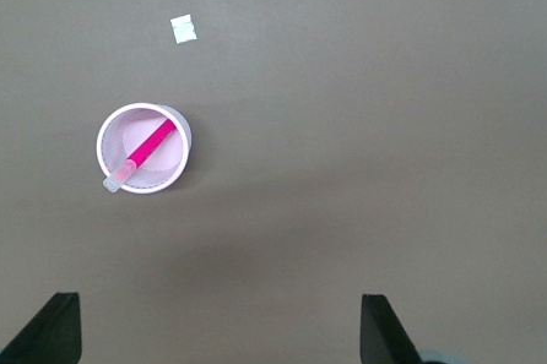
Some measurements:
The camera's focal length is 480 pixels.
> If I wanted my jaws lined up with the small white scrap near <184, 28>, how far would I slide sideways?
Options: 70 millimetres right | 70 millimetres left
70 millimetres left
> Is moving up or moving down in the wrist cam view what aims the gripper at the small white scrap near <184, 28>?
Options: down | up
up
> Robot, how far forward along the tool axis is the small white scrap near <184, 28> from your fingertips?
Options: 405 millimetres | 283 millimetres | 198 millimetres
405 millimetres
